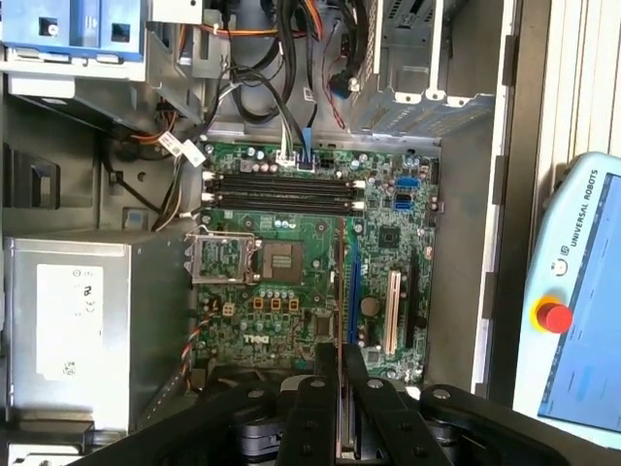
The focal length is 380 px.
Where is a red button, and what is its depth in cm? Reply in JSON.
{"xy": [555, 316], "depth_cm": 36.9}
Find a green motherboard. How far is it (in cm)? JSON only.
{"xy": [342, 225], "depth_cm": 39.4}
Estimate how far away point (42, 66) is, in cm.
23.7
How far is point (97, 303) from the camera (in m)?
0.254
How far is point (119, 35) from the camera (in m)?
0.236
